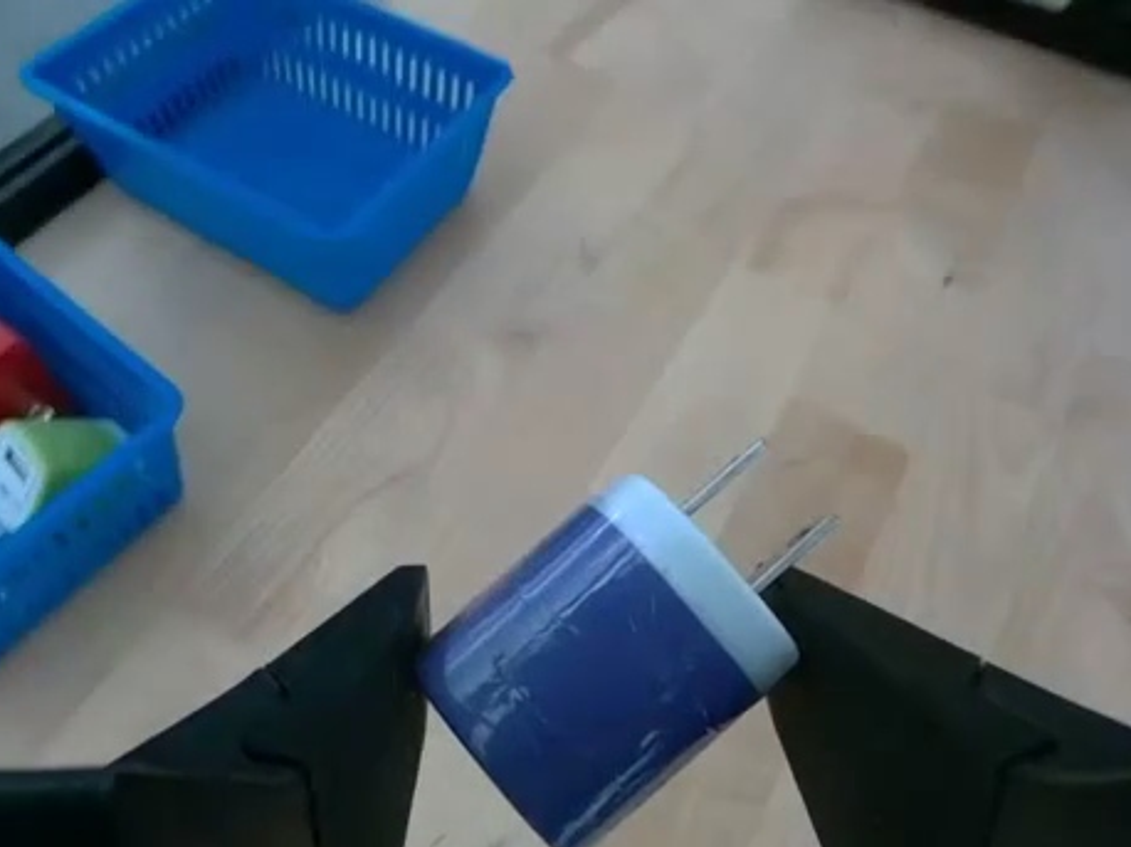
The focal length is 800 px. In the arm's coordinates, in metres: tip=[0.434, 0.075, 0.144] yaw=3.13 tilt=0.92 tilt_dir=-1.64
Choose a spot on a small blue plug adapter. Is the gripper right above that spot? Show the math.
Small blue plug adapter: pixel (596, 667)
Going straight down, the gripper lands at: (589, 592)
Gap right in the image: about -0.003 m
Gap up in the image: about -0.017 m
Image right, in the arm's axes = (cos(yaw), sin(yaw)) = (cos(3.13), sin(3.13)) = (-1.000, 0.012)
Image up, in the arm's axes = (-sin(yaw), cos(yaw)) = (-0.012, -1.000)
Move = gap right * image right + gap up * image up = -0.003 * (-1.000, 0.012) + (-0.017) * (-0.012, -1.000) = (0.003, 0.017) m
Target = tip + move = (0.434, 0.075) + (0.003, 0.017) = (0.437, 0.092) m
Distance to move = sqrt(0.003^2 + 0.017^2) = 0.017 m
Lined up (within 0.02 m)? 0.017 < 0.02, so yes
